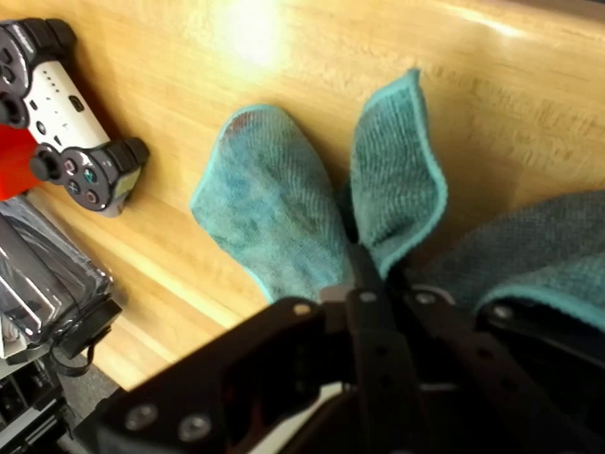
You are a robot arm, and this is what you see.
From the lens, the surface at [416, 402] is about 81 millimetres away.
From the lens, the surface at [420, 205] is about 155 millimetres away.
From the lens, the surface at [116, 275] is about 469 millimetres away.
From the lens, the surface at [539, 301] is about 124 millimetres away.
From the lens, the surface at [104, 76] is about 311 millimetres away.
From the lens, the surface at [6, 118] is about 306 millimetres away.
